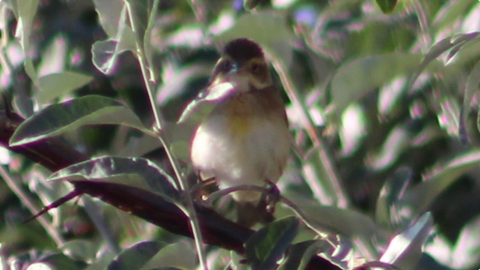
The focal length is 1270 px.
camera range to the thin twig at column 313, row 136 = 63.5 cm.
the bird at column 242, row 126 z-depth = 76.1 cm.
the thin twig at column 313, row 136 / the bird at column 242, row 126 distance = 13.2 cm.
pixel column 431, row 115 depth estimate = 70.8 cm.
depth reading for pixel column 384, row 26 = 65.9 cm.
